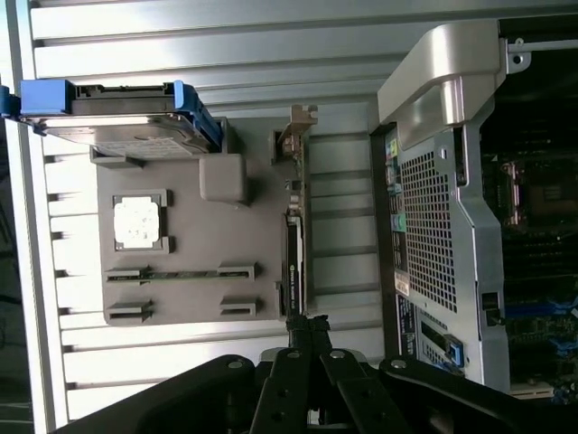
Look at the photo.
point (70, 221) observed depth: 37.0 centimeters
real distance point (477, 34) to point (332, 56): 19.3 centimeters
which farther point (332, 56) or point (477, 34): point (332, 56)
